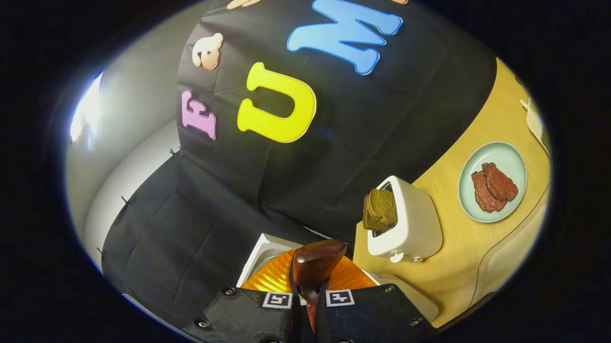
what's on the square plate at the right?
The plate is round, not square, and it has reddish-brown meat-like pieces on it.
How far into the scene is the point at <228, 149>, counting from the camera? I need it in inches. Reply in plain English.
From the viewpoint of this photo, the point at <228, 149> is 28.0 in away.
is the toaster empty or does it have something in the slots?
It's loaded, with browned bread-like slices sticking out of the top.
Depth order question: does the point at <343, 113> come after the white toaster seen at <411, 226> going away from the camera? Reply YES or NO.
YES
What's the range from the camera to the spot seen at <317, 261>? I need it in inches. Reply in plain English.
The scene depth at the spot seen at <317, 261> is 2.6 in.
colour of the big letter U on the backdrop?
Yellow
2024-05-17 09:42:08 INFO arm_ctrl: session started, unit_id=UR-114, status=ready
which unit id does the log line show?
UR-114
